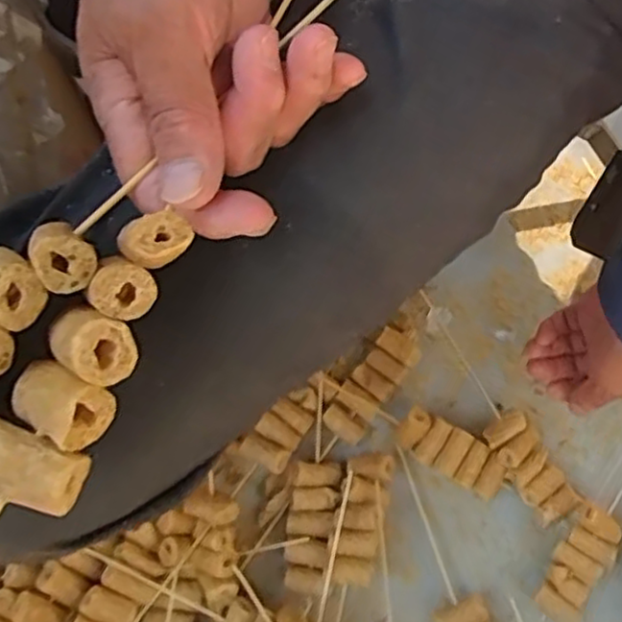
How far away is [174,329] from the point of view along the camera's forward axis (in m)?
0.267

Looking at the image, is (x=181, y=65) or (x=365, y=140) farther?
(x=365, y=140)

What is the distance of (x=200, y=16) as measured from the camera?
0.768 ft

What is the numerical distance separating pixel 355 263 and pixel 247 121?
0.071 meters

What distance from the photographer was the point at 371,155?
27.1 centimetres

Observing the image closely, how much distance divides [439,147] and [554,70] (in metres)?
0.071

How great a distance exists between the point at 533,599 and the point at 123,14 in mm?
506

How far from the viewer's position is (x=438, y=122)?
0.273 meters

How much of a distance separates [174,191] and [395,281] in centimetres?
10.5

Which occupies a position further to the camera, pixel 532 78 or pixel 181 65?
pixel 532 78

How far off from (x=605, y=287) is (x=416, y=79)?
276 mm

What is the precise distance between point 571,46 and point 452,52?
6.1cm

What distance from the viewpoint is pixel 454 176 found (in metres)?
0.279

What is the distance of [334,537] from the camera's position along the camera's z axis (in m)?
0.566

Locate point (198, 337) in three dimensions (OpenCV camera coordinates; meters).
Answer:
(-0.039, 0.007, 0.269)

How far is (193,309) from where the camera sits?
26.7 centimetres

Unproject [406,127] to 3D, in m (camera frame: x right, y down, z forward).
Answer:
(0.039, -0.075, 0.270)

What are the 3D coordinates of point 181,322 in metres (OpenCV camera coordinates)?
(-0.045, 0.002, 0.267)

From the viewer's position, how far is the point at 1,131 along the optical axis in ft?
1.470

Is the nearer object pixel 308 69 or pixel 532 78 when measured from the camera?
pixel 308 69

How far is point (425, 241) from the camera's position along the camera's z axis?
0.954ft
